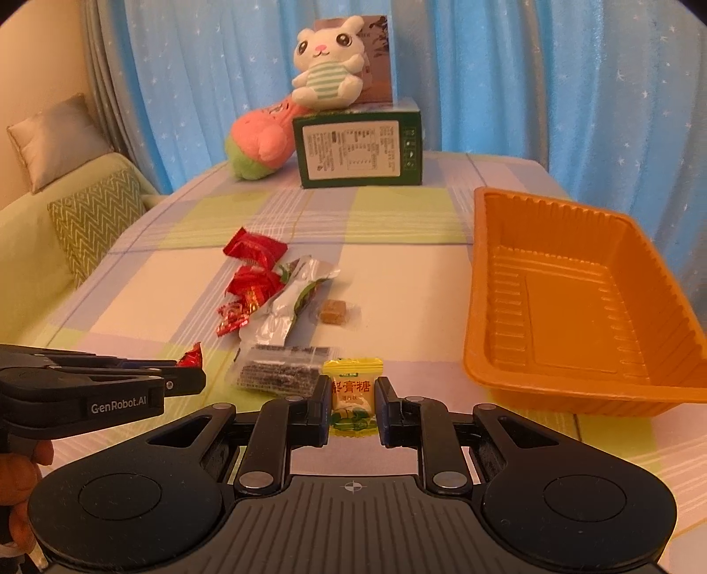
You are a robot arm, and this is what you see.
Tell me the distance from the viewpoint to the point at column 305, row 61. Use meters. roughly 0.437m
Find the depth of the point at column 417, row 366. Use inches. roughly 10.0in
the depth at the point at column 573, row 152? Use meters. roughly 0.618m
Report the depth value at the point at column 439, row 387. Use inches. roughly 9.3in
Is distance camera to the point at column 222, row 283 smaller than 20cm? no
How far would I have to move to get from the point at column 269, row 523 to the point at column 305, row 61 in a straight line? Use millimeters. roughly 595mm
